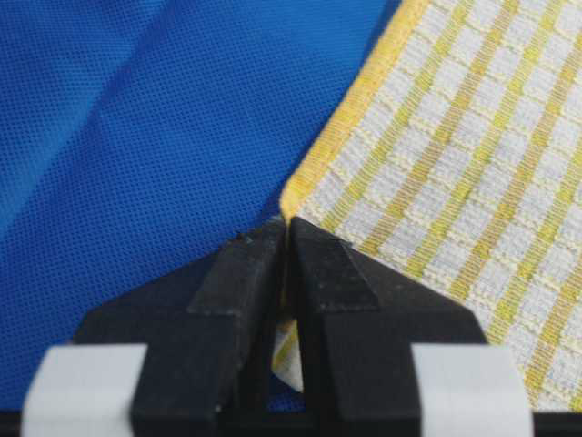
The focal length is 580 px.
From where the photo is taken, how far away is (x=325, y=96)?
173 millimetres

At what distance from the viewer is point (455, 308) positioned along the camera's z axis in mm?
91

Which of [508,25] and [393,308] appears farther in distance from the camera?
[508,25]

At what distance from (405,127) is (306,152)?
0.032m

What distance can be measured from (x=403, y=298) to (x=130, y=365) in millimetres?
47

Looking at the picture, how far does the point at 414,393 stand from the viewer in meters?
0.072

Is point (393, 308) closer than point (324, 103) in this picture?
Yes

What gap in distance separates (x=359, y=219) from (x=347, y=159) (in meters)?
0.018

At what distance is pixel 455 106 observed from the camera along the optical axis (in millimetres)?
179

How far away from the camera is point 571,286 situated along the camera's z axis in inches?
6.41

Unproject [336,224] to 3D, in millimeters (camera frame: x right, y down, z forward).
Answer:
(16, 3, 163)

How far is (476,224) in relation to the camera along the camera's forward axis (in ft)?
0.548

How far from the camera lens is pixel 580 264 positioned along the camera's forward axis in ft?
0.541

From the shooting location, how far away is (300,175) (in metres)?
0.164

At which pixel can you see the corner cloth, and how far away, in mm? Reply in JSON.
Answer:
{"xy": [428, 174], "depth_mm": 171}

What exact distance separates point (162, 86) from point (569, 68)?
5.09 inches

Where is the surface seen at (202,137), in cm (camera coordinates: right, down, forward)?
(-2.3, -2.2, 16.8)
